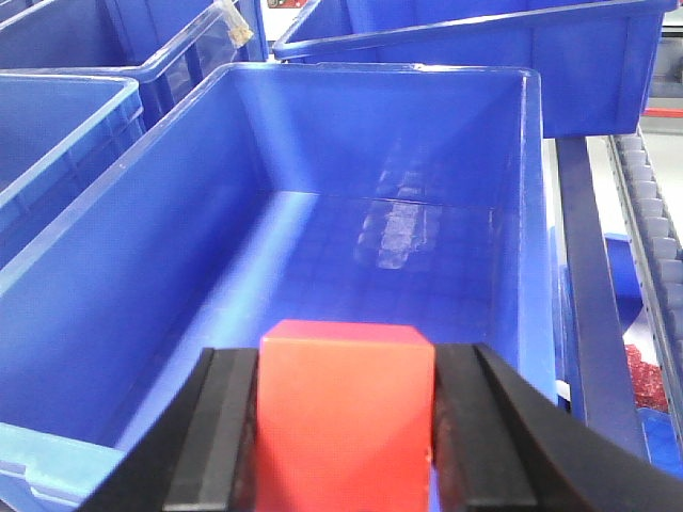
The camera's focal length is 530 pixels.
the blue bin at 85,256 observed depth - 40.8 centimetres
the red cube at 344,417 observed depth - 10.0 centimetres
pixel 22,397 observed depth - 36.0 centimetres
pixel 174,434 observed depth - 8.4 centimetres
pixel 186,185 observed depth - 53.3 centimetres
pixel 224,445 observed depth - 8.1 centimetres
